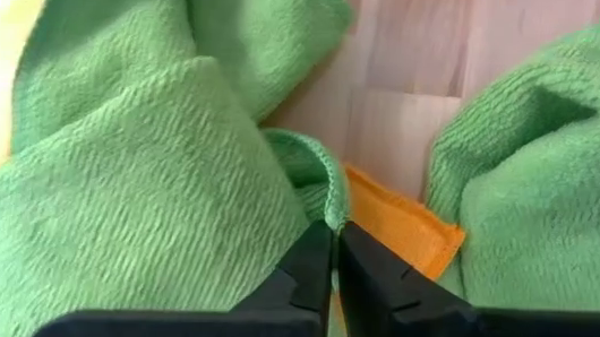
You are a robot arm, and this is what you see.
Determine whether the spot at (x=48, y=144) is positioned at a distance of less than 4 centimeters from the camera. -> Nope
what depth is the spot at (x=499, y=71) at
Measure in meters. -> 0.142 meters
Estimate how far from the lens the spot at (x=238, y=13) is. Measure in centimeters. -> 13.2 centimeters
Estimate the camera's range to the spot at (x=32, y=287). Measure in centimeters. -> 10.6 centimeters
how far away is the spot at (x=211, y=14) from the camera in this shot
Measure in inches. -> 5.3 inches
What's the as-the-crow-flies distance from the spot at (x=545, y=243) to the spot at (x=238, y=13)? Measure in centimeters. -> 13.1 centimeters
